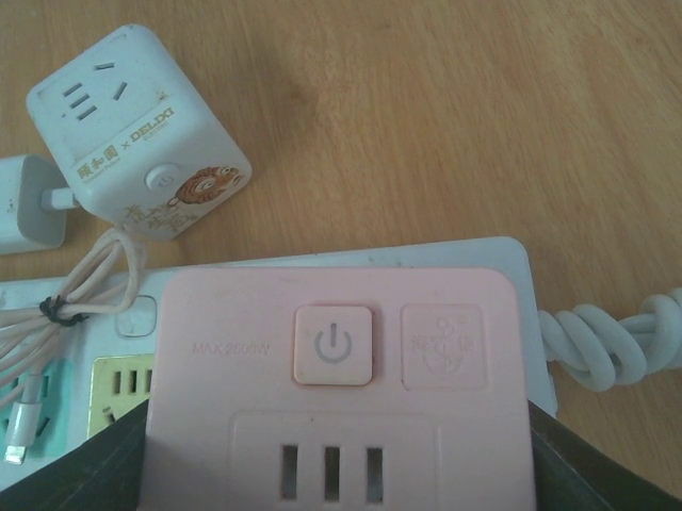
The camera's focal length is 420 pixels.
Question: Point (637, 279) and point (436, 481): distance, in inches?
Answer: Roughly 5.9 inches

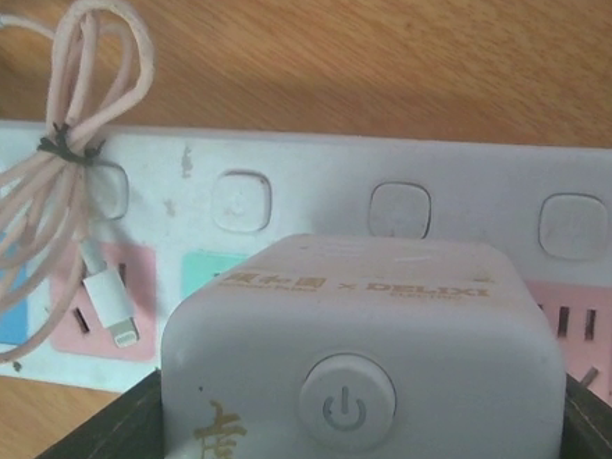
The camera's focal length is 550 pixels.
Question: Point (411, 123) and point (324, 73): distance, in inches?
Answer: Roughly 1.2 inches

